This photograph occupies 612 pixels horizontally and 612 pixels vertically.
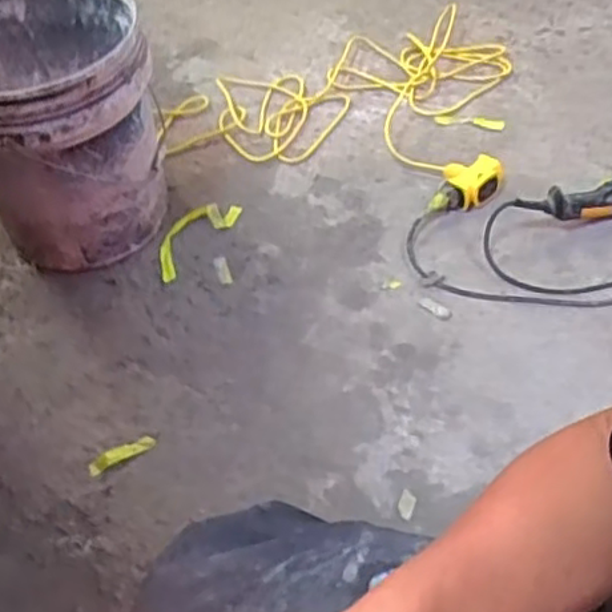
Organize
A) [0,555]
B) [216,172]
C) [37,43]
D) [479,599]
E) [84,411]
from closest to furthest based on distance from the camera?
[479,599] → [0,555] → [84,411] → [37,43] → [216,172]

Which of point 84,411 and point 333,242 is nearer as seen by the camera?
point 84,411

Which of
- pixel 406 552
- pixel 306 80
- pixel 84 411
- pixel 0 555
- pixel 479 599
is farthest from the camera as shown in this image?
pixel 306 80

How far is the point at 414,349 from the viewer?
105.9 centimetres

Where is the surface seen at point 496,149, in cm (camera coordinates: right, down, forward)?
(30.5, -24.9, 131.0)

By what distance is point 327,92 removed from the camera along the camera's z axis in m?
1.429

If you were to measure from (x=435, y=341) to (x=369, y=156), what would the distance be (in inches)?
15.54

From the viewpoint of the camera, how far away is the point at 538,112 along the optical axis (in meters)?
1.366

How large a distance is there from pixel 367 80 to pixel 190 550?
1.054 m

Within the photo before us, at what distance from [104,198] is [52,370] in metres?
0.242

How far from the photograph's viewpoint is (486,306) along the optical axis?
108.9 centimetres

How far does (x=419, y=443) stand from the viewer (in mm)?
971

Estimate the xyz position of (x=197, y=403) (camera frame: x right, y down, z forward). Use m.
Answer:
(-0.139, 0.126, 1.037)

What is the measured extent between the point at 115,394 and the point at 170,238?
27.1 cm

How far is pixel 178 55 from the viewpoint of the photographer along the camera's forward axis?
1.539 m

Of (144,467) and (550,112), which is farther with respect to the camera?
(550,112)

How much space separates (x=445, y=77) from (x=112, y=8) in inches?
23.43

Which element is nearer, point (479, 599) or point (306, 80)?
point (479, 599)

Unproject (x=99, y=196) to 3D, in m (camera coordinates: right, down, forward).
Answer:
(-0.278, -0.147, 1.093)

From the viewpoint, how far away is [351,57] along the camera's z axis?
149.2cm

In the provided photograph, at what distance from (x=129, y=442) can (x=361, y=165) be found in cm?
58.6

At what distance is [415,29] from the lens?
1574mm

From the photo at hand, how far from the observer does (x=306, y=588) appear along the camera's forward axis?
513 mm
